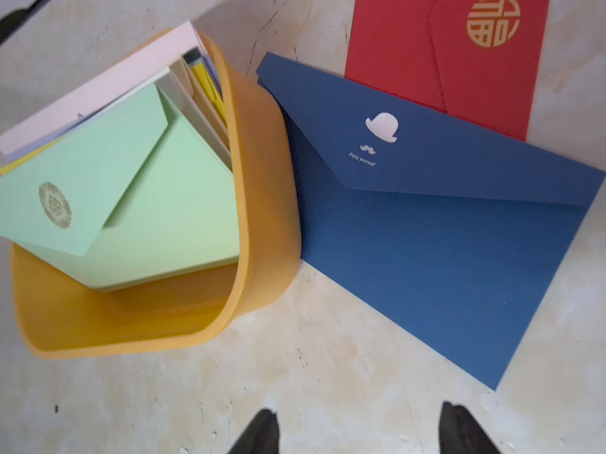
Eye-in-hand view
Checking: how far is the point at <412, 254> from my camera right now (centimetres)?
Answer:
The camera is 19.2 cm from the point at <412, 254>.
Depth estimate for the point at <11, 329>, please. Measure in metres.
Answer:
It's roughly 0.475 m from the lens.
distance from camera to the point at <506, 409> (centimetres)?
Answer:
Somewhere near 16.4 cm.
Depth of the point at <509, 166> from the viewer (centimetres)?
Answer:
It's 15.9 cm away.
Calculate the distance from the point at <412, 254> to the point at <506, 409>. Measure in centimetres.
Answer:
Straight line: 8.8 cm.
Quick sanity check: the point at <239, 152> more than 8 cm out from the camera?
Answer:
Yes.
